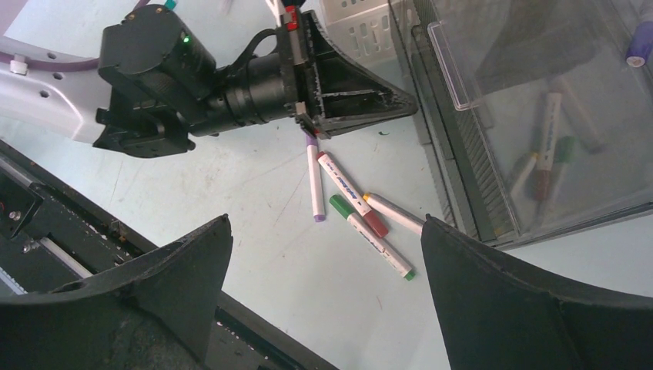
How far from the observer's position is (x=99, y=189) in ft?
1.548

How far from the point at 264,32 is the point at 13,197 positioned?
483 millimetres

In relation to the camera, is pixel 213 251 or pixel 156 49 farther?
pixel 156 49

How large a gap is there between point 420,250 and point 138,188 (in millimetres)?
379

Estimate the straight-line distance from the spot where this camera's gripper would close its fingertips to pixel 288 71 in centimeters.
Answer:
16.0

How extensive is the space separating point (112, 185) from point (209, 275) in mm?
439

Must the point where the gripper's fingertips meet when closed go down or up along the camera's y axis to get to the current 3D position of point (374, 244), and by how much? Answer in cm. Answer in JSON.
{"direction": "down", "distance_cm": 4.6}

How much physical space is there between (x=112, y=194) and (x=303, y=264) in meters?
0.301

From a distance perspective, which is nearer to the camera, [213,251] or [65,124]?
[213,251]

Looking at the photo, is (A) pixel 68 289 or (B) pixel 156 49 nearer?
(A) pixel 68 289

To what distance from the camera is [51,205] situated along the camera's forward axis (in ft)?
1.578

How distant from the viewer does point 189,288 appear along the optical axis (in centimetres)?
10.3

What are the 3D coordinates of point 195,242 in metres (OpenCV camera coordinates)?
(-0.044, 0.019, 0.109)

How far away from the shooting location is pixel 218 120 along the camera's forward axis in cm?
29.6

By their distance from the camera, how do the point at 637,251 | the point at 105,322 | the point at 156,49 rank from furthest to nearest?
1. the point at 637,251
2. the point at 156,49
3. the point at 105,322

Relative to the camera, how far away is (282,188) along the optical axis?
0.405 m

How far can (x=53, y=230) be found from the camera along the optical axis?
468 millimetres

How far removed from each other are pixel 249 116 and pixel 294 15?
0.092 meters

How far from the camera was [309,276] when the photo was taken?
14.57 inches

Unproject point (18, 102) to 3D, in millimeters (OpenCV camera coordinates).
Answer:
(-232, -62, 246)

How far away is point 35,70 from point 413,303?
0.379 meters

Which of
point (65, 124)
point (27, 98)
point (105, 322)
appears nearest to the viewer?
point (105, 322)

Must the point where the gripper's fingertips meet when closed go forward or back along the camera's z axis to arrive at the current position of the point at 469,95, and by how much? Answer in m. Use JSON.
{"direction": "forward", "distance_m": 0.065}

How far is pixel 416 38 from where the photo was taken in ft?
1.024

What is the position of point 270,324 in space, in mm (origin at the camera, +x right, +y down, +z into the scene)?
(-65, 154, 366)

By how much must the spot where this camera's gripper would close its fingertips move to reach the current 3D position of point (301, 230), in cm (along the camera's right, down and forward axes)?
(-3.1, 3.5, 23.6)

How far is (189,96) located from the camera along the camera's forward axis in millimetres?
266
